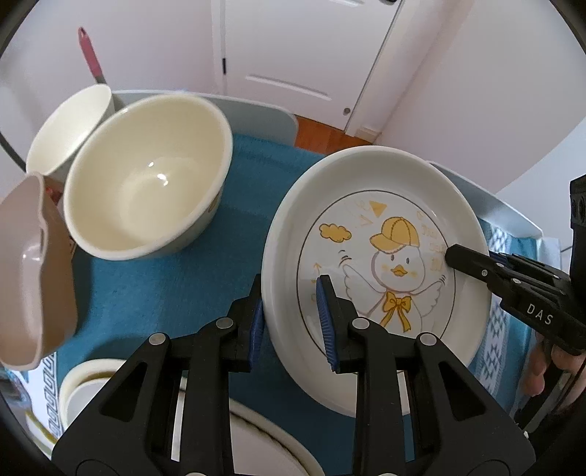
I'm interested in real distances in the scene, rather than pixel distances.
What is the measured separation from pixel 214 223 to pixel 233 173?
0.04 metres

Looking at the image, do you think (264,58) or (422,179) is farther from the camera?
(264,58)

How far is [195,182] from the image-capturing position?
15.4cm

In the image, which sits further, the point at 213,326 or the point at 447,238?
the point at 447,238

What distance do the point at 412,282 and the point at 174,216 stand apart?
182mm

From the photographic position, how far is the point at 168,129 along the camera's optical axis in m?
0.14

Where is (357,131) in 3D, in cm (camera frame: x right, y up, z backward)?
(40.9, 59.3, -123.6)

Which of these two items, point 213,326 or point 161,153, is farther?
point 161,153

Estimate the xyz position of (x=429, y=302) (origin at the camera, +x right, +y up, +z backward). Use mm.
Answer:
(106, -56, -141)

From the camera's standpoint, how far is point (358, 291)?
0.458 ft

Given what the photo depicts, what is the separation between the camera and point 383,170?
150 mm

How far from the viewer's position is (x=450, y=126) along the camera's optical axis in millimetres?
474

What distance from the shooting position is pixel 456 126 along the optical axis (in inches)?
17.25

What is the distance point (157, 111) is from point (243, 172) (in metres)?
0.09

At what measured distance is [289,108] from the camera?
124.8 centimetres

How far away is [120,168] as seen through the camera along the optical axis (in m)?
0.14

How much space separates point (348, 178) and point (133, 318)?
17.8 centimetres

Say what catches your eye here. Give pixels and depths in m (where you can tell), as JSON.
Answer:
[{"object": "cream bowl", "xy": [147, 176], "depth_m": 0.151}, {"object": "yellow duck drawing", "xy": [377, 271], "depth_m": 0.148}, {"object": "brown dish", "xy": [33, 271]}]
